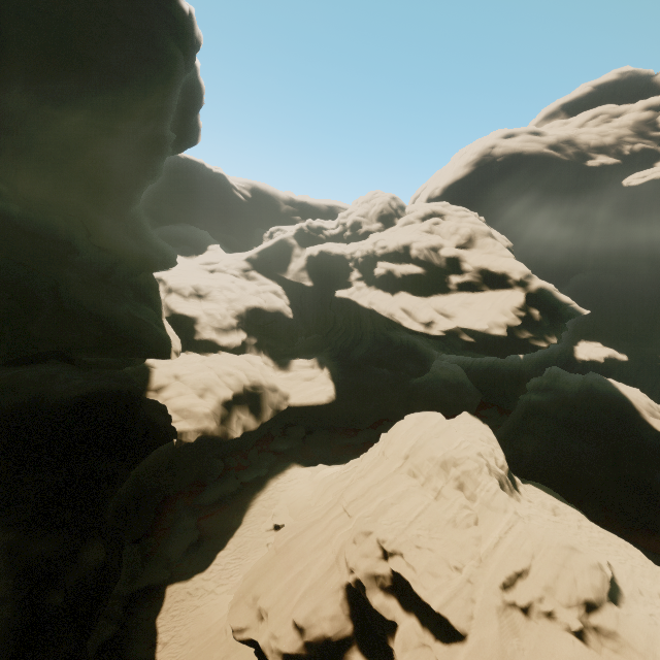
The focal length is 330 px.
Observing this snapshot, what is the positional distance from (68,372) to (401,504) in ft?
47.3

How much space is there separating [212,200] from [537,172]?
6508 centimetres

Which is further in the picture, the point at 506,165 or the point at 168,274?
the point at 506,165

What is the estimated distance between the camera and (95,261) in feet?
56.2

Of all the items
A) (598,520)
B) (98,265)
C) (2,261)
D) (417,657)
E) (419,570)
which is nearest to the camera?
(417,657)

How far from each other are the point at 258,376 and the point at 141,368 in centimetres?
889

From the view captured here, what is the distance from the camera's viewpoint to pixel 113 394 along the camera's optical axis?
11.6 meters

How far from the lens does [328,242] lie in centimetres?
4516

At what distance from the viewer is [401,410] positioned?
123 ft

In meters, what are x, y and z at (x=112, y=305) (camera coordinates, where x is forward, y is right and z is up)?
(16.44, -10.81, 1.21)

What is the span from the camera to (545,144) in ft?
229

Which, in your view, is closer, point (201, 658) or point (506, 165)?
point (201, 658)

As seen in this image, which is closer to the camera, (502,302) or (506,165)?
(502,302)

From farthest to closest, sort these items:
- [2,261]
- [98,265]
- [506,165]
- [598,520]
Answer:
[506,165] > [598,520] > [98,265] > [2,261]

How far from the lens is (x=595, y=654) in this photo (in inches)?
404

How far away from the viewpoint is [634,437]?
26.0 meters

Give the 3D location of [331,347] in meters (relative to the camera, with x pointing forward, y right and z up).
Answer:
(38.12, 0.18, -1.97)

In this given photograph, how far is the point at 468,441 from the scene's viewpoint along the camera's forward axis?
17375 millimetres

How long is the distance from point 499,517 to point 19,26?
29462mm

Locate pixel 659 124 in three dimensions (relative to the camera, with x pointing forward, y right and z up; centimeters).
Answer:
(6831, 6821, 4259)

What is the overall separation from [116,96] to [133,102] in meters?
1.00

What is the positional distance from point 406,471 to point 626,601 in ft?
27.8

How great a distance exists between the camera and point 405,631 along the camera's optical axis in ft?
35.2
